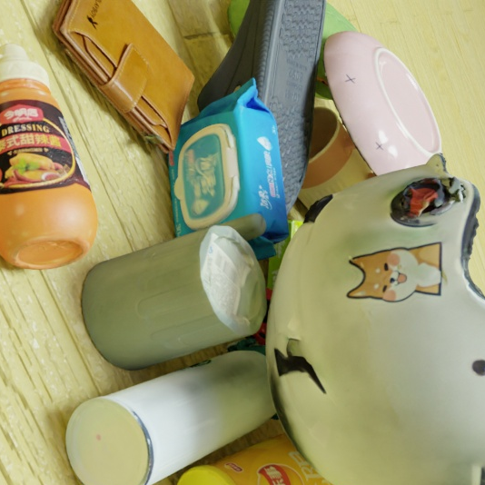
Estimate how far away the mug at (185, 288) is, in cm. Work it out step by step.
Edge pixels: (86, 328), (263, 271)
Actual size ≈ 13.4 cm
Size in pixels = sqrt((263 - 86)^2 + (328 - 271)^2) = 186 px
Focal length ≈ 830 px
Distance = focal length * actual size / size in pixels = 830 * 13.4 / 186 = 59.8 cm
